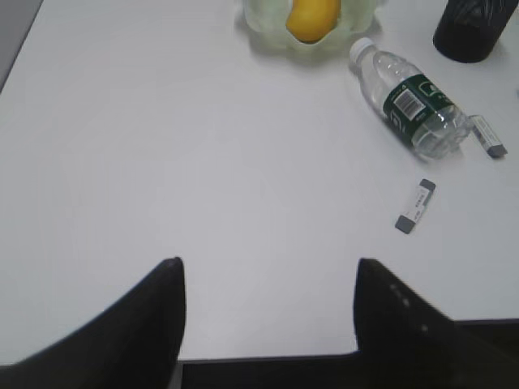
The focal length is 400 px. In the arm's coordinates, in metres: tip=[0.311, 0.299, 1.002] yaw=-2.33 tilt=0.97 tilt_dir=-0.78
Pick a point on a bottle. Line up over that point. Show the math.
Bottle: at (397, 89)
Going straight down, the gripper lands: below the image
Offset right in the image ≈ 0.154 m
Offset up in the image ≈ 0.299 m
Image right, in the arm's axes = (cos(yaw), sin(yaw)) = (cos(-2.33), sin(-2.33)) = (-0.688, -0.725)
Image up, in the arm's axes = (-sin(yaw), cos(yaw)) = (0.725, -0.688)
Move = offset right · image right + offset up · image up = 0.154 · (-0.688, -0.725) + 0.299 · (0.725, -0.688) = (0.111, -0.317) m
Target = tip + move = (0.311, 0.299) + (0.111, -0.317) = (0.422, -0.018) m
Length of the move = √(0.111² + (-0.317)²) = 0.336 m
Lined up to begin with (within 0.02 m)? 0.336 ≥ 0.02, so no
